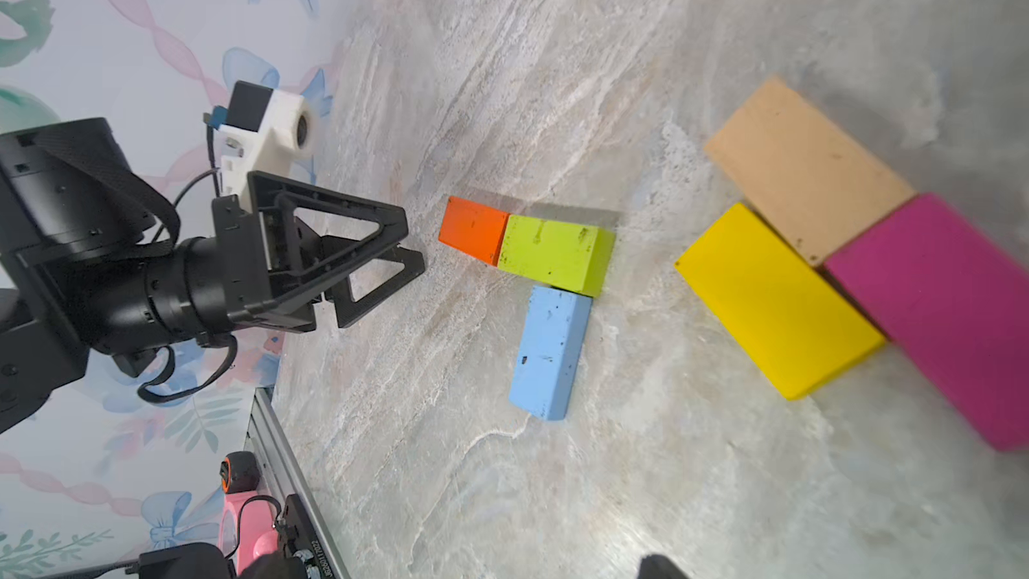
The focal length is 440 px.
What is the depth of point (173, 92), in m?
0.475
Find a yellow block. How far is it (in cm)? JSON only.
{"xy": [775, 298], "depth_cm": 14.7}
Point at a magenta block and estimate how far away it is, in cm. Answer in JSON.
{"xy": [976, 327], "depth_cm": 11.3}
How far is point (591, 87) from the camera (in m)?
0.228
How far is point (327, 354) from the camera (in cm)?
45.9
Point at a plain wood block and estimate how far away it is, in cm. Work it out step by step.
Position in the image: (806, 168)
Edge pixels: (738, 107), (867, 230)
Span in pixels = √((867 − 738)² + (230 − 107)²) = 178 px
Physical span ≈ 5.9 cm
Distance from the camera = focal length × physical span / span in pixels = 440 × 5.9 / 178 = 14.6 cm
